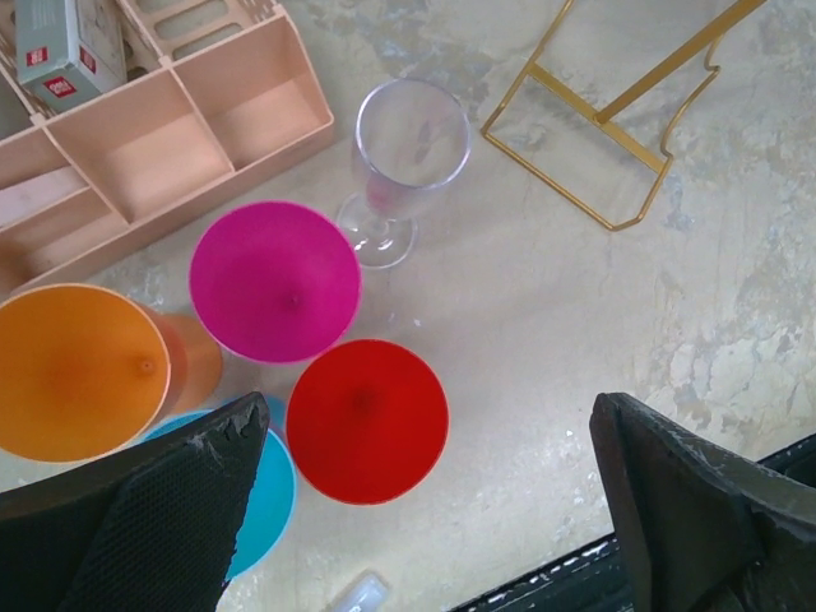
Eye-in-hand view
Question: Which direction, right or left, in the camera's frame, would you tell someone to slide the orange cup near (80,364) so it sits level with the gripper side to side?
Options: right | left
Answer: right

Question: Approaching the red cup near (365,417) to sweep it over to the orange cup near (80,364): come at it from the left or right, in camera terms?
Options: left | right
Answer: right

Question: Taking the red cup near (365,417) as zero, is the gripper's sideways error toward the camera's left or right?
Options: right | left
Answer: right

